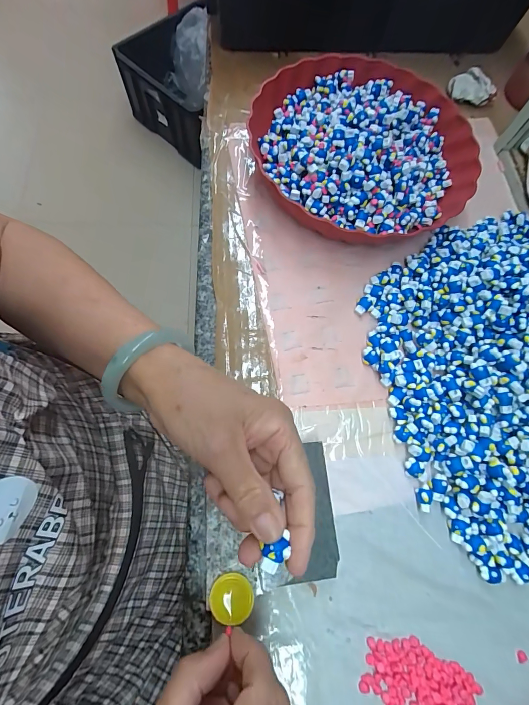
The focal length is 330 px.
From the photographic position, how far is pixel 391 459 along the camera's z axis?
29.2 cm

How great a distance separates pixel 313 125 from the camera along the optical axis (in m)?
0.365

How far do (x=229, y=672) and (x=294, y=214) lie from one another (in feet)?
1.192

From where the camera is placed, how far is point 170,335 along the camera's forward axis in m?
0.215

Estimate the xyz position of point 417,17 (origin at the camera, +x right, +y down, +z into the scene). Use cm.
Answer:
(21.8, -47.8, 47.4)

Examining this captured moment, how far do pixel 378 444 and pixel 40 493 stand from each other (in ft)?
0.827

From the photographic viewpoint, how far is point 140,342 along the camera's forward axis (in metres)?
0.202

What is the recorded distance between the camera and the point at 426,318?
0.328 m

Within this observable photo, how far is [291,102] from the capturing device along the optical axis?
0.389 meters

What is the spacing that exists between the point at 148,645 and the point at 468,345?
0.428 m

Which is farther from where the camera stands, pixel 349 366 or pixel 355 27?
pixel 355 27

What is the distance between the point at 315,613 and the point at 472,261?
1.130 ft

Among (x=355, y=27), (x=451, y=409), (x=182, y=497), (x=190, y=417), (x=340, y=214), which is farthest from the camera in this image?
(x=355, y=27)

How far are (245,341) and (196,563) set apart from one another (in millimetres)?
189

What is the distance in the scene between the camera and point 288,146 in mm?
359

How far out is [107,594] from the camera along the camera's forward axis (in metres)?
0.286

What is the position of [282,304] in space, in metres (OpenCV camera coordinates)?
(0.018, -0.048, 0.332)

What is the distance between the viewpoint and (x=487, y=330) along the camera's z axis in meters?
0.311

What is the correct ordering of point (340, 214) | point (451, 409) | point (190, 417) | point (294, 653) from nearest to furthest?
point (190, 417) < point (294, 653) < point (451, 409) < point (340, 214)

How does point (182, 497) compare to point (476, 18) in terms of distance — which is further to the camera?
point (476, 18)

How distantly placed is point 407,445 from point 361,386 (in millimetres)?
64

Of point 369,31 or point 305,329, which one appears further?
point 369,31

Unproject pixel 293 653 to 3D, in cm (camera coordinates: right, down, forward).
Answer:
(2.1, 22.0, 24.3)
